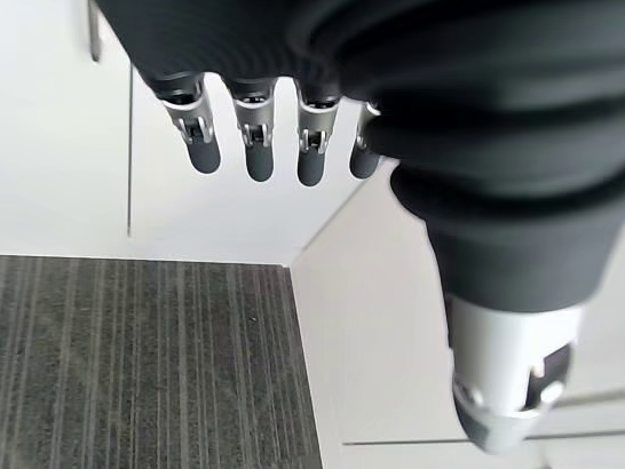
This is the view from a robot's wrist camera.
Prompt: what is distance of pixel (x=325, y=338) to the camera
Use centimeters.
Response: 73.3 centimeters

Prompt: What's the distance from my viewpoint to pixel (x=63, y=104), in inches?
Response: 16.6 inches

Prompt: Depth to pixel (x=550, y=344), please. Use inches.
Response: 2.2 inches

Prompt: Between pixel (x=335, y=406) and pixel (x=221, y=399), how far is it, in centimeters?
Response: 22.3 centimeters

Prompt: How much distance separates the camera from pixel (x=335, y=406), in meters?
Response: 0.677 meters

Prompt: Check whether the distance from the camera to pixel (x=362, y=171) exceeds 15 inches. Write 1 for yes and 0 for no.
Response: 0

